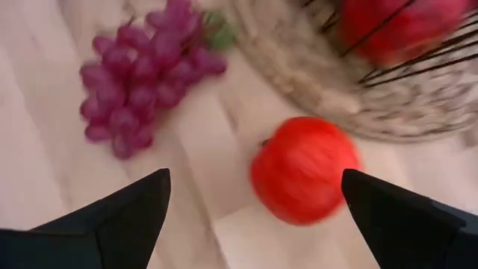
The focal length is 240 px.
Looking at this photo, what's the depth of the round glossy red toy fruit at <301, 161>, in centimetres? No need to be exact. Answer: 14 centimetres
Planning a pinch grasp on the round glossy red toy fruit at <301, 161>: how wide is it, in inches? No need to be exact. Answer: 2 inches
